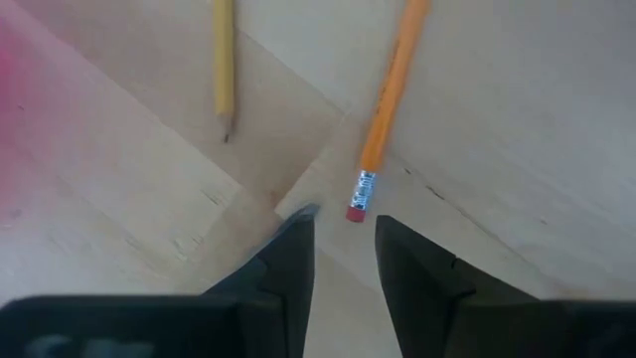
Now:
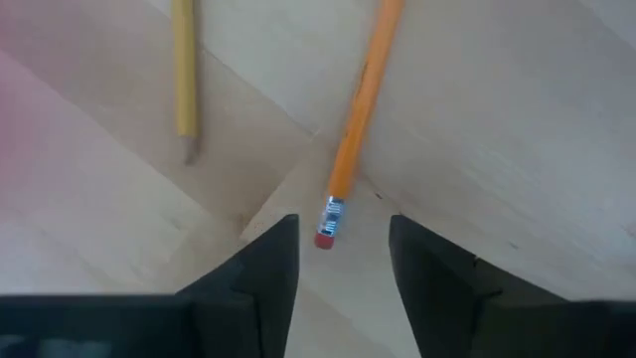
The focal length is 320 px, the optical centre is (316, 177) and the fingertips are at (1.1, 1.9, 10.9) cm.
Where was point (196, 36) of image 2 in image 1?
[234, 20]
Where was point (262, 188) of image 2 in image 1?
[295, 165]
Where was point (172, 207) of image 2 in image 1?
[208, 182]
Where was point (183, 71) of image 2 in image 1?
[221, 52]
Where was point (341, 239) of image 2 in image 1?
[372, 212]
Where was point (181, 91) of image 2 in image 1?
[219, 72]
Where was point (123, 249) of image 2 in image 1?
[164, 223]
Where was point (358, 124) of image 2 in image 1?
[389, 103]
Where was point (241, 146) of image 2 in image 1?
[276, 124]
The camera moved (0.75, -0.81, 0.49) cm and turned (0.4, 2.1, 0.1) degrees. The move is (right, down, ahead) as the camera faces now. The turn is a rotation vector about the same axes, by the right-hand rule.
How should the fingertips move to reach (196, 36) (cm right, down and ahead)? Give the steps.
Same point in image 1: (234, 20)
Lens distortion: small
Without the rotation = (234, 20) rotated by (-0.4, -2.1, -0.1) degrees = (221, 21)
Parallax in x = 221 - 196 = 25 px
Pixels from centre = 221 - 316 = -95 px
Depth = (focal length · move right - pixels from centre · move ahead) / parallax = (320 · 0.75 - (-95) · 0.49) / 25 = (240 - (-46.55)) / 25 = 286.55 / 25 = 11.5 cm
Right of the camera = (x - centre x) · depth / focal length = (196 - 316) · 11.5 / 320 = -4.3 cm
Down from the camera = (y - centre y) · depth / focal length = (36 - 177) · 11.5 / 320 = -5.1 cm
Offset = (right, down, depth) - fingertips = (-4.3, -5.1, 11.5) - (1.1, 1.9, 10.9) = (-5.4, -7.0, 0.6) cm
If I closed now, would that point be between the fingertips? no
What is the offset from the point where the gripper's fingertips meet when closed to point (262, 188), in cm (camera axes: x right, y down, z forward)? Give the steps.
Same point in image 1: (295, 165)
Lens distortion: small
Without the rotation = (295, 165) rotated by (-0.4, -2.1, -0.1) degrees = (283, 167)
Parallax in x = 283 - 262 = 21 px
Pixels from centre = 283 - 316 = -33 px
Depth = (focal length · move right - pixels from centre · move ahead) / parallax = (320 · 0.75 - (-33) · 0.49) / 21 = (240 - (-16.17)) / 21 = 256.17 / 21 = 12.2 cm
Right of the camera = (x - centre x) · depth / focal length = (262 - 316) · 12.2 / 320 = -2.1 cm
Down from the camera = (y - centre y) · depth / focal length = (188 - 177) · 12.2 / 320 = 0.4 cm
Offset = (right, down, depth) - fingertips = (-2.1, 0.4, 12.2) - (1.1, 1.9, 10.9) = (-3.2, -1.5, 1.3) cm
If I closed now, would that point be between the fingertips? no
